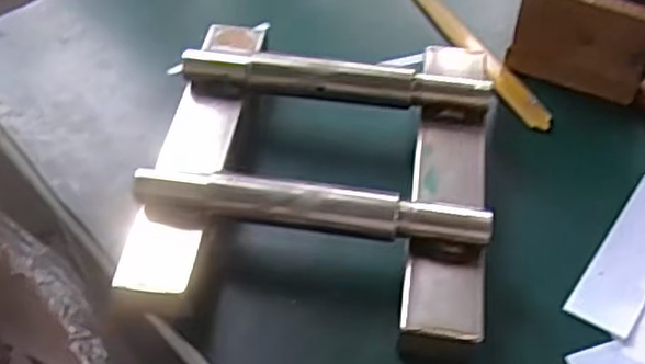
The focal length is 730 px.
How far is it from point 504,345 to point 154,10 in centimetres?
34.2

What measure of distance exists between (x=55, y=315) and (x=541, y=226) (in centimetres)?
49.0

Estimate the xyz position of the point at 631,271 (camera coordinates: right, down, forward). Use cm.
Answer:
(16.3, 4.7, 38.6)

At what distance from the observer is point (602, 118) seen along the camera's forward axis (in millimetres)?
454

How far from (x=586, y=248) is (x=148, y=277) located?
0.231 metres

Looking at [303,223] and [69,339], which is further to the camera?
[69,339]

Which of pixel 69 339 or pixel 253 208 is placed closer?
pixel 253 208

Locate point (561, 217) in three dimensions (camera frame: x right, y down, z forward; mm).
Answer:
(133, 20, 408)

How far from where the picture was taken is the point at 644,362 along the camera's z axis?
352 millimetres

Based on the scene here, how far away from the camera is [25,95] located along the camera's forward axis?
464 millimetres

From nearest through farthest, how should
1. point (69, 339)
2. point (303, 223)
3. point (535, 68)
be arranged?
1. point (303, 223)
2. point (535, 68)
3. point (69, 339)

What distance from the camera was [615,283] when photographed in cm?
38.0

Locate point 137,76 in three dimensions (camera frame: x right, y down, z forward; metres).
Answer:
(-0.122, -0.070, 0.483)

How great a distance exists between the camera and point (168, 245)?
14.44 inches

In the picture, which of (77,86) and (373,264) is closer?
(373,264)

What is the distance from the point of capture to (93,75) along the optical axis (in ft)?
1.568

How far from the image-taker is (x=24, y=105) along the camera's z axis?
0.460 m

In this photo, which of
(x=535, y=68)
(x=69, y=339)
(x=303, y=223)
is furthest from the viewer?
(x=69, y=339)

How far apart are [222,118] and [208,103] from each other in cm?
1.6

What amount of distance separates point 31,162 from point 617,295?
0.336 meters

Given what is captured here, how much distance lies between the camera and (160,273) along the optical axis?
358 millimetres

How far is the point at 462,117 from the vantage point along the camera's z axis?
41.7 centimetres

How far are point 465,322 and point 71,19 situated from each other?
35.0 centimetres
